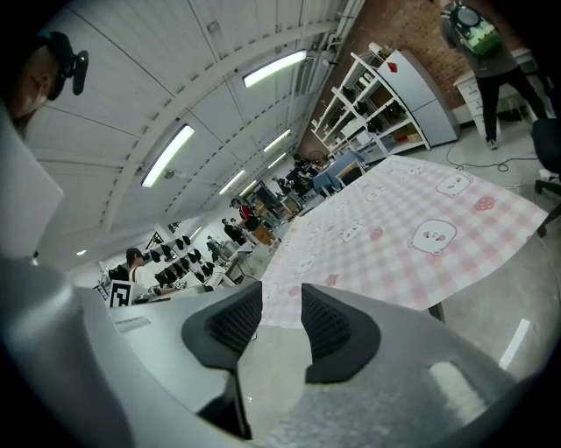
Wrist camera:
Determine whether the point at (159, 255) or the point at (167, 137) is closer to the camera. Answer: Checking the point at (159, 255) against the point at (167, 137), the one with less depth is the point at (167, 137).
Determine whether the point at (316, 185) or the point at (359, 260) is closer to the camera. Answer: Checking the point at (316, 185) against the point at (359, 260), the one with less depth is the point at (359, 260).
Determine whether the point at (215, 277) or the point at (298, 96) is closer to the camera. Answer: Checking the point at (215, 277) against the point at (298, 96), the one with less depth is the point at (215, 277).
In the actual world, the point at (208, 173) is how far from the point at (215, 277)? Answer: The direct distance between the point at (208, 173) and the point at (215, 277) works out to 10.0 feet.
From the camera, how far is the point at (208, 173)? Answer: From where the picture was taken, the point at (208, 173) is about 11.1 feet away.
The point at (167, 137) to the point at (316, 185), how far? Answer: The distance of the point at (167, 137) from the point at (316, 185) is about 9.2 feet.
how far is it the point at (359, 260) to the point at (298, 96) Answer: In the real scene, the point at (359, 260) and the point at (298, 96) are separated by 13.6 feet, point to point.
